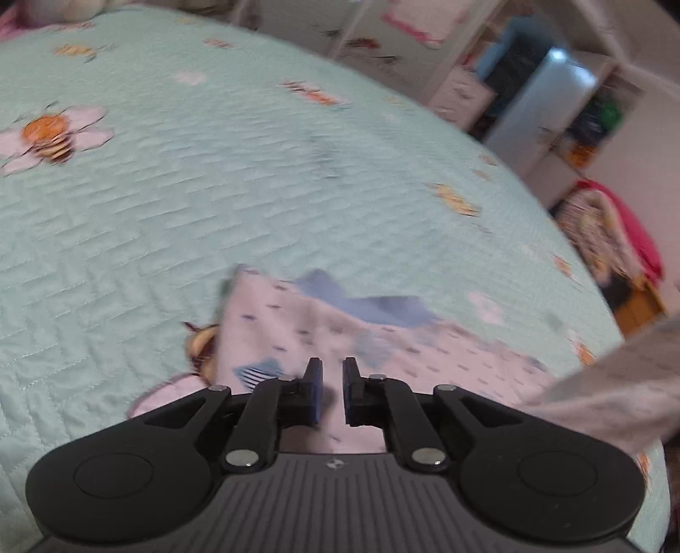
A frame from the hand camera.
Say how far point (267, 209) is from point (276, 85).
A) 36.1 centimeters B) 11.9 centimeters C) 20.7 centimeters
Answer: A)
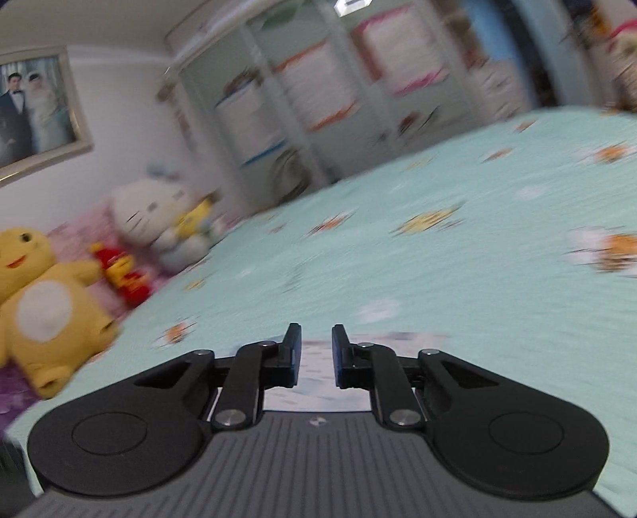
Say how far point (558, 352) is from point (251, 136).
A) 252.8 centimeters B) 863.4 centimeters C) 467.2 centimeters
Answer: A)
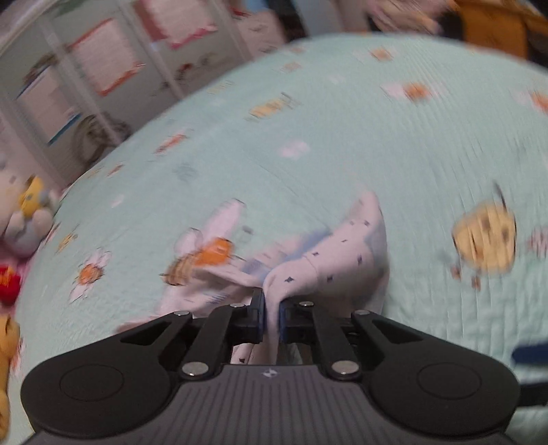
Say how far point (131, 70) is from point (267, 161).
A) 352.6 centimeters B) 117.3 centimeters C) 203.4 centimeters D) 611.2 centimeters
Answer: C)
